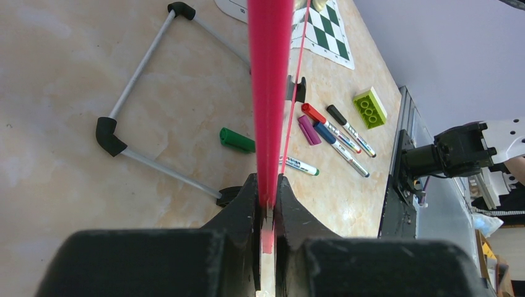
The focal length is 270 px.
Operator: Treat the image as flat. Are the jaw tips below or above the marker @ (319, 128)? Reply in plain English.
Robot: In the image, the jaw tips are below the marker @ (319, 128).
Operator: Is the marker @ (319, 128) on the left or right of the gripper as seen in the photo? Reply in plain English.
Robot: Right, no doubt.
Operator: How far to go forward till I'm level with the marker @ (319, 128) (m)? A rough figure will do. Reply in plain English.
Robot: About 0.17 m along the axis.
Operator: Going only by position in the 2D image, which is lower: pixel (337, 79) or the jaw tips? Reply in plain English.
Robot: In the 2D image, the jaw tips appear lower than pixel (337, 79).
